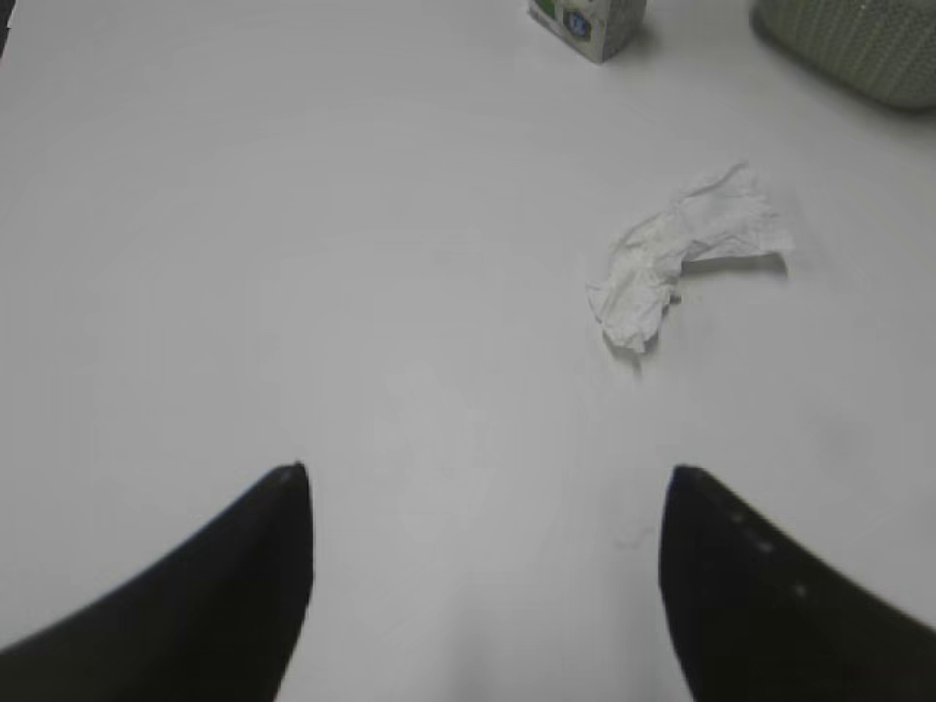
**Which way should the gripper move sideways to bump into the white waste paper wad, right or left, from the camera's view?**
Right

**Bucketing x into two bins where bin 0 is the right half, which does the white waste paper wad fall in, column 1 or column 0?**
Column 0

